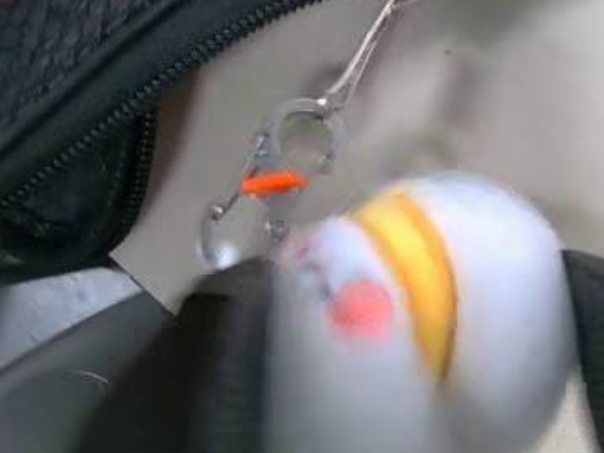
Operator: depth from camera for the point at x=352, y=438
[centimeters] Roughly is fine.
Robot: 8 cm.
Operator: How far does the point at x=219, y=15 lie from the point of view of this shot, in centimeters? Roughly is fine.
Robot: 11 cm.
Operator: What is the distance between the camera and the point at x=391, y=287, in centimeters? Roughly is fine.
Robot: 8 cm.
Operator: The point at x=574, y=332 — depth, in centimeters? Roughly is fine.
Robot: 9 cm.
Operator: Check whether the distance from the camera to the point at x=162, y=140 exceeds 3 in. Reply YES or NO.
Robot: YES.
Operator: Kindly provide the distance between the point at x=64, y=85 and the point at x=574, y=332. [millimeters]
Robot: 91 mm.
